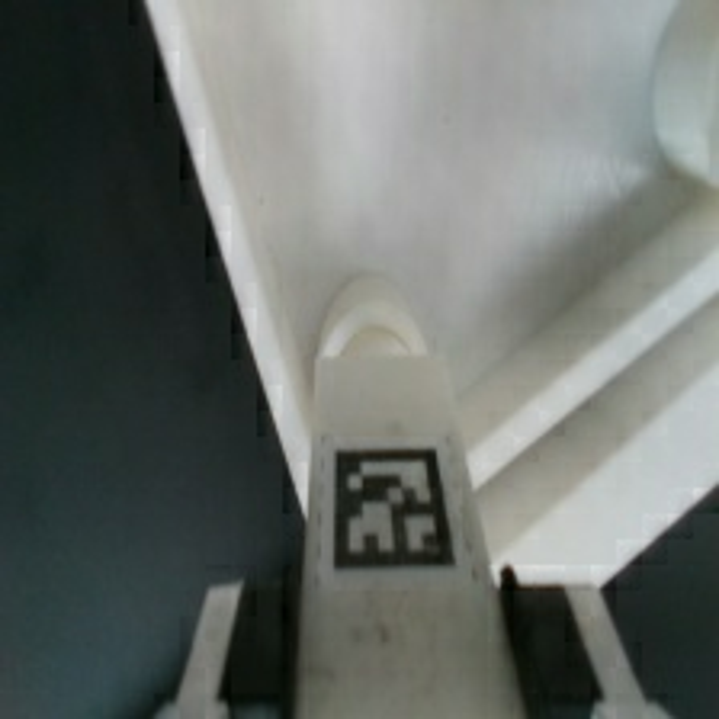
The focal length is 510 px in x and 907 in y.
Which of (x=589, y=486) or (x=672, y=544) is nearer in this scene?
(x=589, y=486)

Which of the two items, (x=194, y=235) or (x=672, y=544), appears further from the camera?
(x=672, y=544)

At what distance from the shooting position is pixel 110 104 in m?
0.149

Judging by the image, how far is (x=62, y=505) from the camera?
165 mm

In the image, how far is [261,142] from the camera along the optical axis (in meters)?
0.152

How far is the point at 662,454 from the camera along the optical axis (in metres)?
0.146

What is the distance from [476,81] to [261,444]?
0.308ft

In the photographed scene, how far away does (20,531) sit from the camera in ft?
0.541

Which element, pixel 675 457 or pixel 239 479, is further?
pixel 239 479

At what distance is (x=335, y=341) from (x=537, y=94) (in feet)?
0.250

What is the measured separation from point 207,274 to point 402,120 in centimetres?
6.6

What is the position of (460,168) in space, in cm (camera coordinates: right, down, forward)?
(3.0, -3.3, 15.8)

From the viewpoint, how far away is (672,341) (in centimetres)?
14.7

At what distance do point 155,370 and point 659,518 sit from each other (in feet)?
0.507

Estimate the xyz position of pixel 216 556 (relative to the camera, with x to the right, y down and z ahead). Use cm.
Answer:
(-5.0, 3.8, 17.1)

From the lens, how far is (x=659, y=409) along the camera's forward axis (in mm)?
145

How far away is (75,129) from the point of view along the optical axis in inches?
5.89

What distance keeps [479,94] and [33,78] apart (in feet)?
0.431

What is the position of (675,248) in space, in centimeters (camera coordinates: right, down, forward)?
(9.6, -1.8, 15.8)

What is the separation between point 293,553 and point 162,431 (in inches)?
1.91

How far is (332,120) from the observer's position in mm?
153
